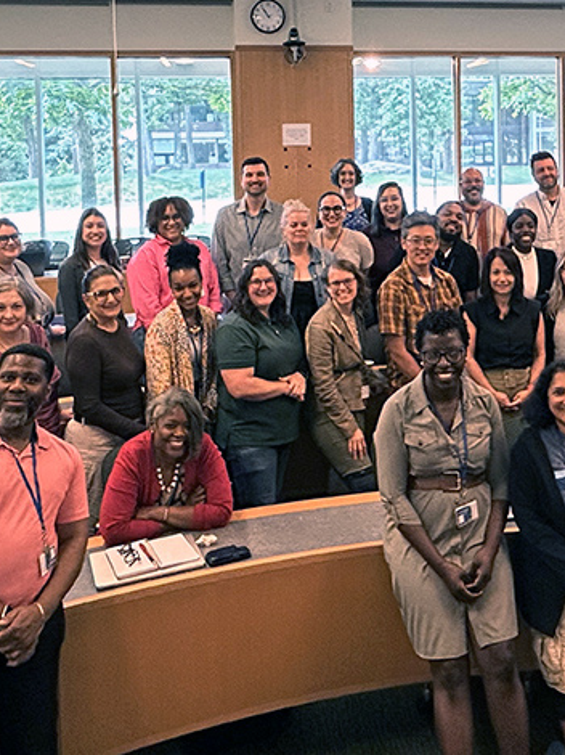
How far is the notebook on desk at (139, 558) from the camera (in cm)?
297.3
